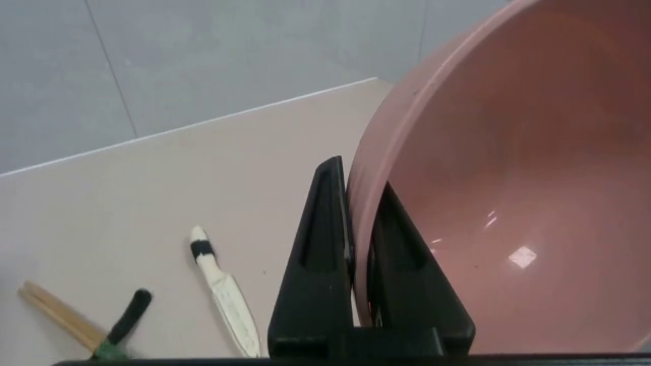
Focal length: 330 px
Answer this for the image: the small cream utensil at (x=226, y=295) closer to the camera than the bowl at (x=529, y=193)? no
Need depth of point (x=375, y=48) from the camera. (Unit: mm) Depth: 907 millimeters.
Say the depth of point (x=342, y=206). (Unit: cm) About 9.2 centimeters.
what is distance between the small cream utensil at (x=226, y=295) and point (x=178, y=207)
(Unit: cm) That's roughly 19.2 centimeters.
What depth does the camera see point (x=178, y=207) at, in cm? Roughly 48.3 centimeters.
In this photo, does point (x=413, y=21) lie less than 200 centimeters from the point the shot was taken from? yes
